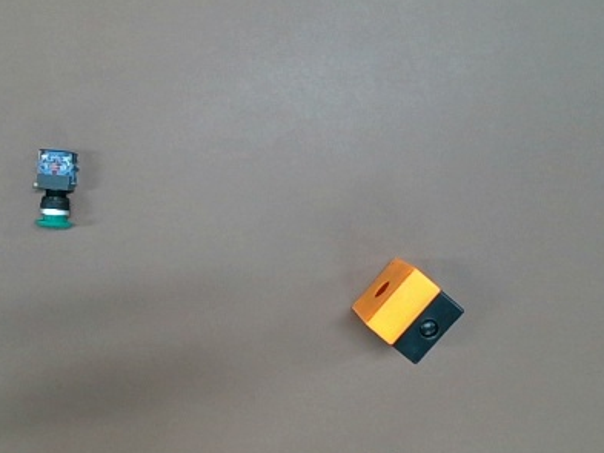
Depth of pixel (x=31, y=232) from the viewer, in cm? Answer in JSON.
Answer:
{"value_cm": 60.4}
How far does the camera sit from pixel (x=440, y=234), in cm? Answer in JSON.
Answer:
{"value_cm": 65.8}
What's the distance to pixel (x=269, y=344) from the camera position, in cm? Answer in JSON.
Answer:
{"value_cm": 64.8}
Give the 3D distance separating pixel (x=365, y=424) and pixel (x=269, y=344). (in cm) Answer in JSON.
Answer:
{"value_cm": 14.3}
In this picture, how far from the camera is pixel (x=469, y=22), in cm? Answer in JSON.
Answer:
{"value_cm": 63.8}
Report the depth value at pixel (x=97, y=300). (in cm) Answer in JSON.
Answer:
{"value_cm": 61.9}
